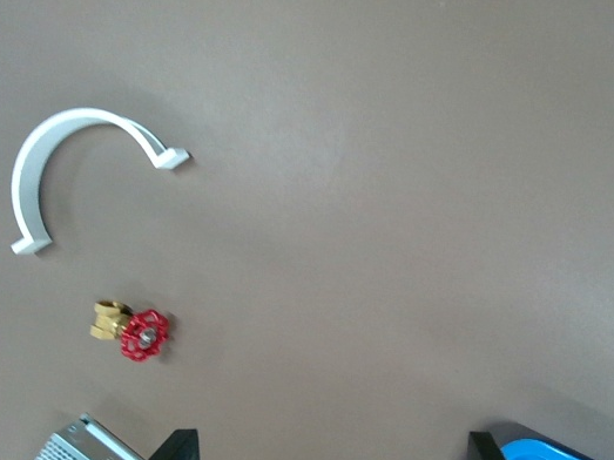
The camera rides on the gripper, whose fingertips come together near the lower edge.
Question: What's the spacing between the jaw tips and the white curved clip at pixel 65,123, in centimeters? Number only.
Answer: 44.3

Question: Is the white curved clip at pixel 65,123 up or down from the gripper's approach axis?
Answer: up

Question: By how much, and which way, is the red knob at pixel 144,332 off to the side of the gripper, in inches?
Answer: 7.7 to the left

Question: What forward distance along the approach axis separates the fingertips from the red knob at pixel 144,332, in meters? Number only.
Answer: 0.266

